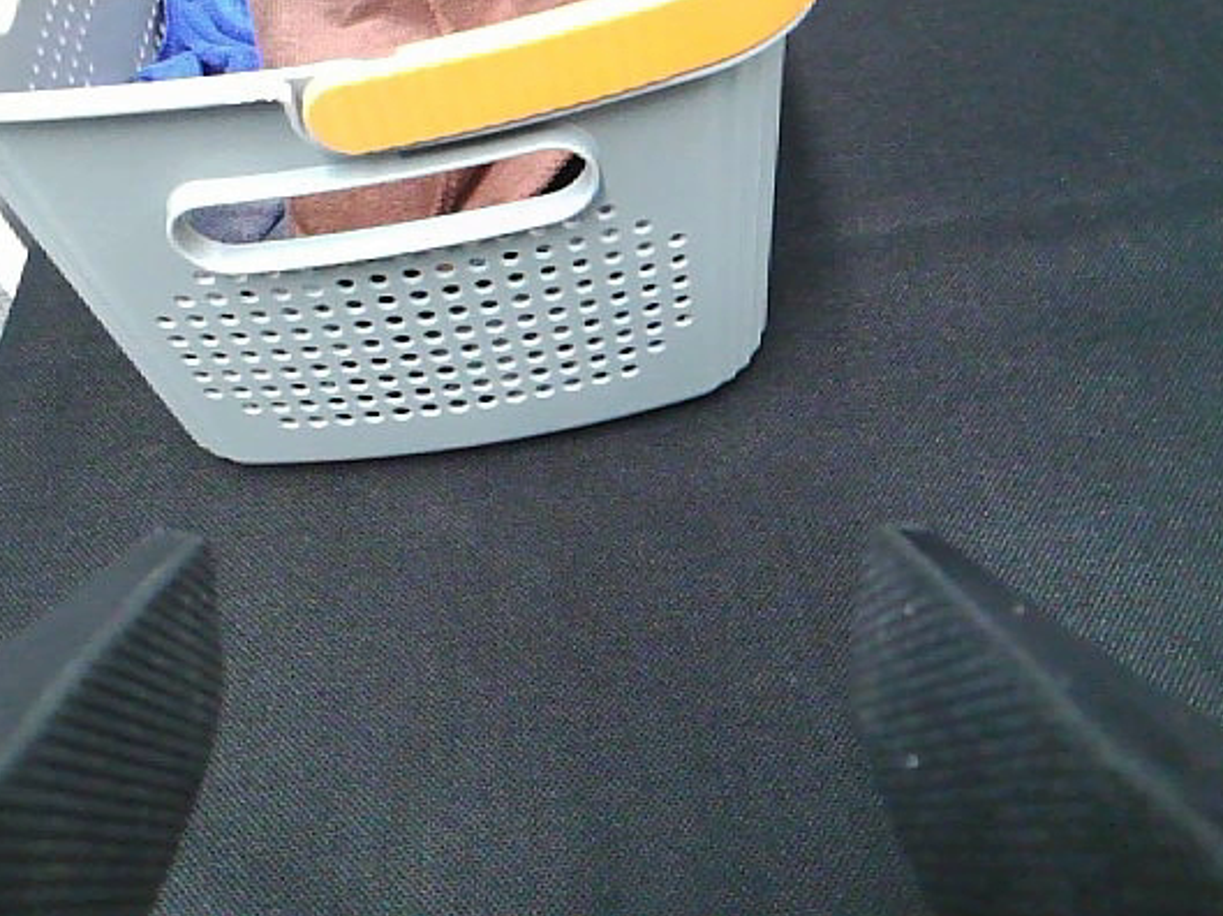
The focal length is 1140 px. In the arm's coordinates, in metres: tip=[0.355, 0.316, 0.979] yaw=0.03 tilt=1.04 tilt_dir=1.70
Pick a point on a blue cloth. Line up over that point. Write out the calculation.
Blue cloth: pixel (209, 26)
Where the gripper would land: below the image
Error right in the image: about -0.168 m
Error up in the image: about 0.356 m
Image right, in the arm's axes = (cos(yaw), sin(yaw)) = (cos(0.03), sin(0.03)) = (1.000, 0.030)
Image up, in the arm's axes = (-sin(yaw), cos(yaw)) = (-0.030, 1.000)
Move = error right * image right + error up * image up = -0.168 * (1.000, 0.030) + 0.356 * (-0.030, 1.000) = (-0.179, 0.351) m
Goal = tip + move = (0.355, 0.316) + (-0.179, 0.351) = (0.176, 0.667) m
Distance to move = sqrt((-0.179)^2 + 0.351^2) = 0.394 m
Lined up before the move (within 0.02 m)? 0.394 >= 0.02, so no
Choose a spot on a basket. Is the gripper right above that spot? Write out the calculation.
Basket: pixel (599, 299)
Where the gripper would land: below the image
Error right in the image: about -0.004 m
Error up in the image: about 0.180 m
Image right, in the arm's axes = (cos(yaw), sin(yaw)) = (cos(0.03), sin(0.03)) = (1.000, 0.030)
Image up, in the arm's axes = (-sin(yaw), cos(yaw)) = (-0.030, 1.000)
Move = error right * image right + error up * image up = -0.004 * (1.000, 0.030) + 0.180 * (-0.030, 1.000) = (-0.009, 0.180) m
Goal = tip + move = (0.355, 0.316) + (-0.009, 0.180) = (0.346, 0.496) m
Distance to move = sqrt((-0.009)^2 + 0.180^2) = 0.180 m
Lined up (within 0.02 m)? 0.180 >= 0.02, so no
